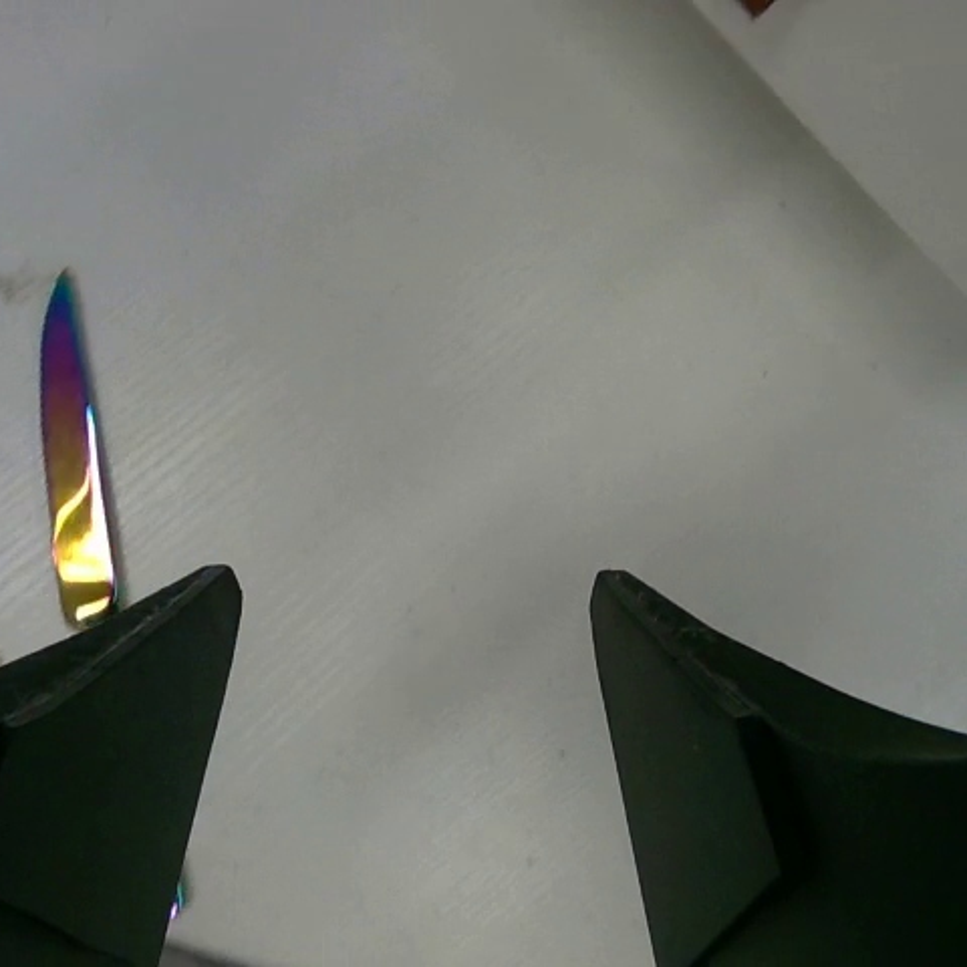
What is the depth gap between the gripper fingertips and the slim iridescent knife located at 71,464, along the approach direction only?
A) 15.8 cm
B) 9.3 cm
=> B
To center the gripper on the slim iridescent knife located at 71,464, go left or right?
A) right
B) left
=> B
